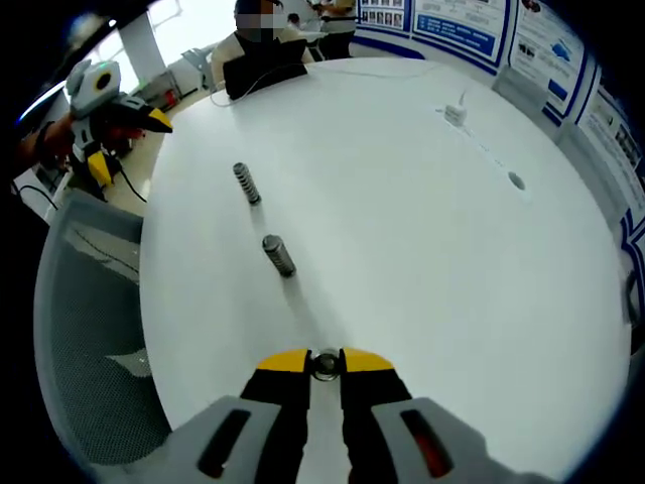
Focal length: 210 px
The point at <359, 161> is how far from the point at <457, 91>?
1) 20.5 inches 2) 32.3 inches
1
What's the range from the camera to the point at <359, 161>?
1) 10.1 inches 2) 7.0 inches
1
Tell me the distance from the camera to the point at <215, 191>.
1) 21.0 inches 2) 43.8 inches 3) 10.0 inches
3
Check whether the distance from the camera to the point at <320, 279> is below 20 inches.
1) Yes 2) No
1
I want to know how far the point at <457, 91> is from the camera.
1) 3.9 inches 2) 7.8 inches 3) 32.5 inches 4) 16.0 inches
4
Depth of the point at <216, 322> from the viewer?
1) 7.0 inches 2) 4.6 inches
1
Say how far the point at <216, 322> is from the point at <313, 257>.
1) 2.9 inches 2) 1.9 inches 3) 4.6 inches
3
